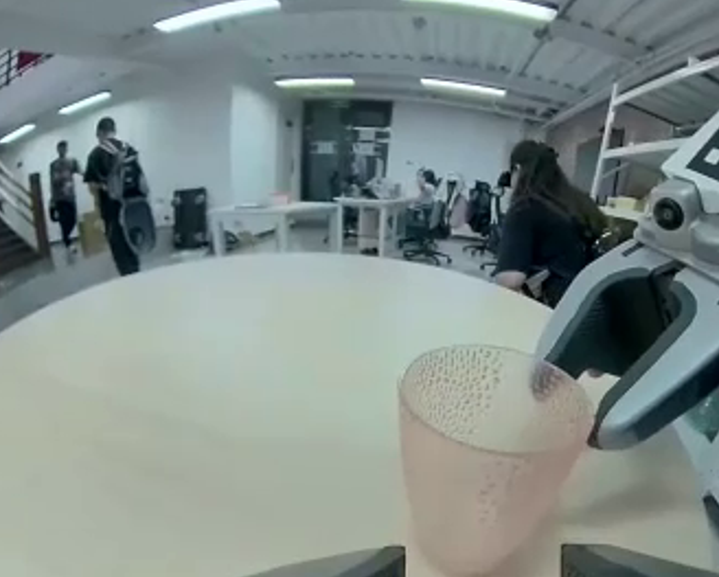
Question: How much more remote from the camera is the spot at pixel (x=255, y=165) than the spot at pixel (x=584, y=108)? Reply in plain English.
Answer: The additional distance from the camera to the spot at pixel (x=255, y=165), beyond the spot at pixel (x=584, y=108), is 1.56 meters.

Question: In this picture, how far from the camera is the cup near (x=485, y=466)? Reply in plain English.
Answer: The cup near (x=485, y=466) sits 0.09 meters from the camera.

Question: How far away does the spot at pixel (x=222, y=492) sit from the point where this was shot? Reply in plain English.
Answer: The depth of the spot at pixel (x=222, y=492) is 0.19 meters.

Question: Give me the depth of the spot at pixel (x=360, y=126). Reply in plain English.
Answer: Relative to the camera, the spot at pixel (x=360, y=126) sits at a depth of 6.09 meters.

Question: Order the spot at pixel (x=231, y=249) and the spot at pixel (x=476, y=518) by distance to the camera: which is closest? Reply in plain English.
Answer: Of the spot at pixel (x=231, y=249) and the spot at pixel (x=476, y=518), the lower depth value goes to the spot at pixel (x=476, y=518).

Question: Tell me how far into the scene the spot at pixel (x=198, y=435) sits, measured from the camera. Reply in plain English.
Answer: In this image, the depth of the spot at pixel (x=198, y=435) is roughly 0.25 meters.

